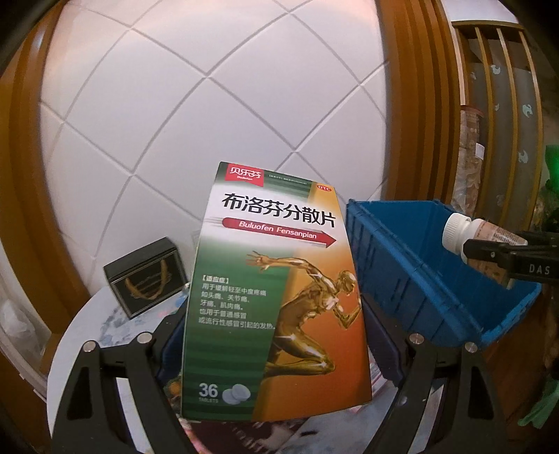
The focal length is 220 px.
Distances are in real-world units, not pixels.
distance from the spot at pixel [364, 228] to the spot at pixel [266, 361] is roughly 52.8 centimetres
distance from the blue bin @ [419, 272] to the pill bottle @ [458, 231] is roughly 20.7 centimetres
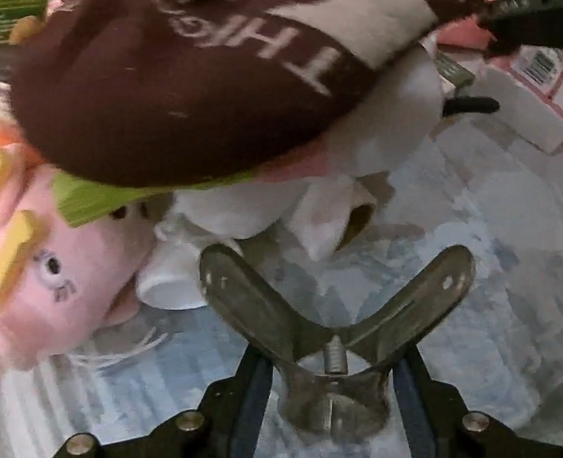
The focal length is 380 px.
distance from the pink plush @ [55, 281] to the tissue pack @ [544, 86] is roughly 35.1 centimetres
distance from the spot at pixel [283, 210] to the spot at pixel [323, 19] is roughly 12.2 centimetres
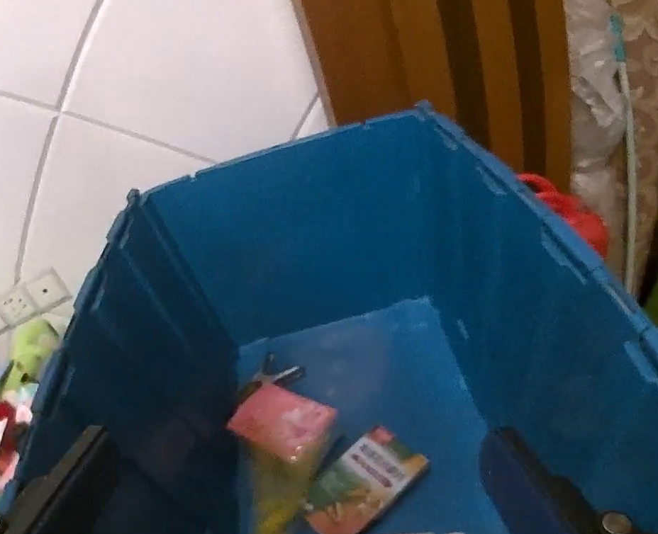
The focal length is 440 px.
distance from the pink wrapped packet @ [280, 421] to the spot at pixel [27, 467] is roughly 32.6 centimetres
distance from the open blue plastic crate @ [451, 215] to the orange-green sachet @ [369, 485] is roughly 32.5 centimetres
